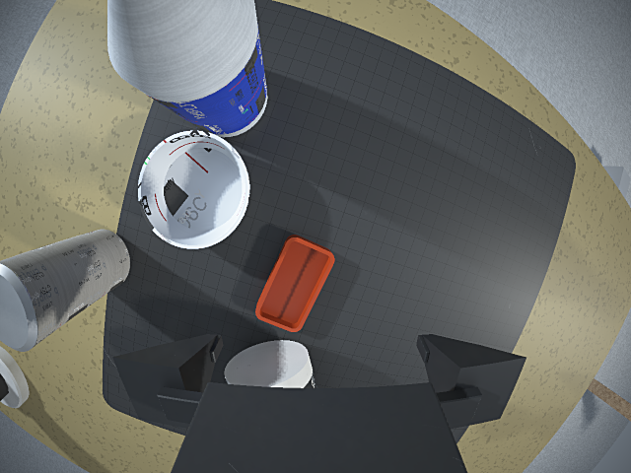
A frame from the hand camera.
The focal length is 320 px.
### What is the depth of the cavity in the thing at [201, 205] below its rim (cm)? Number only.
3.1

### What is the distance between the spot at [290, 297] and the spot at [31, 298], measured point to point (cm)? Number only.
19.3

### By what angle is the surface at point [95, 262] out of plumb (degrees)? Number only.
0

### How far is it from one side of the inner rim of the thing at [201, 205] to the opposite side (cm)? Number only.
7.9

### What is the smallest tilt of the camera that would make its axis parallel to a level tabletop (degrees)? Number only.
79

